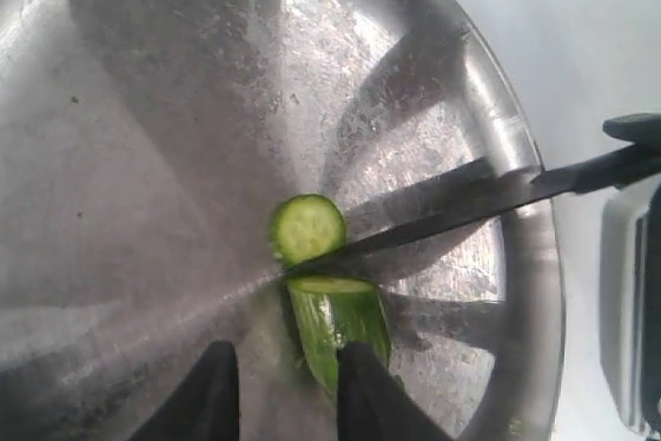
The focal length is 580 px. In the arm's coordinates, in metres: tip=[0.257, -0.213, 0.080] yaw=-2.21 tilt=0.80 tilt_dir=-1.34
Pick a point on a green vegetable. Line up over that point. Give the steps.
Green vegetable: pixel (341, 324)
Spot straight below the gripper: (175, 377)
Error right in the picture ≈ 0.034 m
Error up in the picture ≈ 0.014 m
Picture right, in the arm's axes = (cos(yaw), sin(yaw)) = (cos(-2.21), sin(-2.21)) = (-0.597, -0.803)
Picture up, in the arm's axes = (-sin(yaw), cos(yaw)) = (0.803, -0.597)
Move = error right · picture right + error up · picture up = 0.034 · (-0.597, -0.803) + 0.014 · (0.803, -0.597) = (-0.009, -0.036) m
New position = tip + move = (0.257, -0.213) + (-0.009, -0.036) = (0.248, -0.249) m
Distance to move = √((-0.009)² + (-0.036)²) = 0.037 m
Already lined up (within 0.02 m)? 0.037 ≥ 0.02, so no
